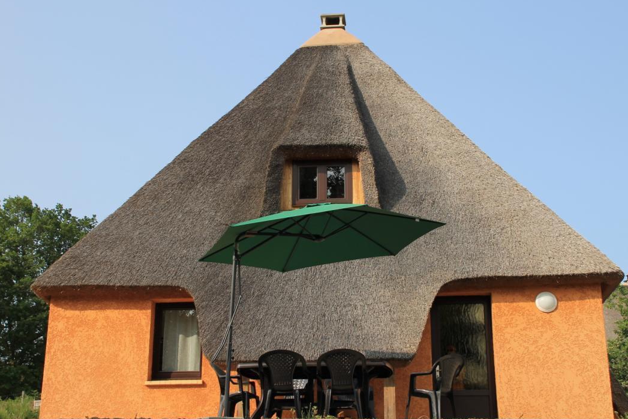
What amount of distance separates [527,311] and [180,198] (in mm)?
5193

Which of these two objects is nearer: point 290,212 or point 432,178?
point 290,212

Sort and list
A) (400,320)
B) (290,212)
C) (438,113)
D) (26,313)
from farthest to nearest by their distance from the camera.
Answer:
1. (26,313)
2. (438,113)
3. (400,320)
4. (290,212)

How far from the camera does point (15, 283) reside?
31.7m

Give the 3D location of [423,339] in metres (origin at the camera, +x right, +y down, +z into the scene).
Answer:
(1.47, 1.75, 9.54)

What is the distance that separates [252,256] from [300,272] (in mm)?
2084

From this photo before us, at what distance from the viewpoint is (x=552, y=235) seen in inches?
371

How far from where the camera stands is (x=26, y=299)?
3134 centimetres

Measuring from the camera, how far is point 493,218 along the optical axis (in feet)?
31.8

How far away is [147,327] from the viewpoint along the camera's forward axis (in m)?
9.78

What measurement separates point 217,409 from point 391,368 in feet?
9.21

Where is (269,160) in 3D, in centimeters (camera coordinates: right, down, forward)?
(-67, -73, 1047)

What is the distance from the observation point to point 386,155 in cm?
1075

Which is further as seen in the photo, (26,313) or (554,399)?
(26,313)

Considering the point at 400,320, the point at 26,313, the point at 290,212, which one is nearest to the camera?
the point at 290,212

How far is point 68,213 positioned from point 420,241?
29904mm

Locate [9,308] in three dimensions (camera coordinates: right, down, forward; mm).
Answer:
(-12927, 4191, 30130)

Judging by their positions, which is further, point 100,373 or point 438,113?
point 438,113

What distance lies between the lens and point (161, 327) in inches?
402

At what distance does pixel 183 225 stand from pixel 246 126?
2.33 metres

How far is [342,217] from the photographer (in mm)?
6856

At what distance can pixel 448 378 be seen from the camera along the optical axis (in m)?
7.55

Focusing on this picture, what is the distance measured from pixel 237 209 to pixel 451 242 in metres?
3.10
